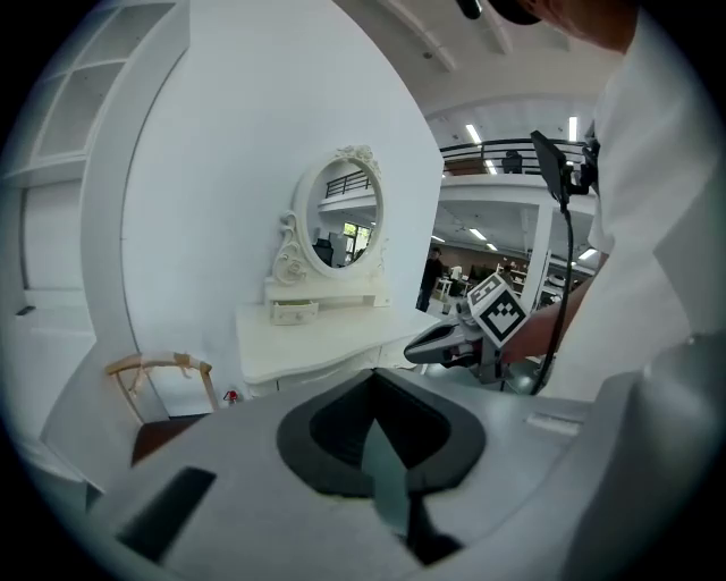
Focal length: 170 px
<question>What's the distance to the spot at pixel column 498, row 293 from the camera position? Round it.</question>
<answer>19 cm</answer>
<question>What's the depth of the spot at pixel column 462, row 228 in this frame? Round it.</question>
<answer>559 cm</answer>
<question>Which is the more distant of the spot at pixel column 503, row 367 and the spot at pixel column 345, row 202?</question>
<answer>the spot at pixel column 345, row 202</answer>
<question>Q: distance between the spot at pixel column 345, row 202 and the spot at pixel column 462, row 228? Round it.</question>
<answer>611 cm</answer>
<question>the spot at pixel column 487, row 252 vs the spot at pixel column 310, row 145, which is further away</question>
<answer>the spot at pixel column 487, row 252</answer>
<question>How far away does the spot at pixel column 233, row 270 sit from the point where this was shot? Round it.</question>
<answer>63 cm</answer>
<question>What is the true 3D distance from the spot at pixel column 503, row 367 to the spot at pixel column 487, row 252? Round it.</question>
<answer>760 cm</answer>
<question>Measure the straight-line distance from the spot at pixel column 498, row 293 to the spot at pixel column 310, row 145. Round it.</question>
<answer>95 cm</answer>
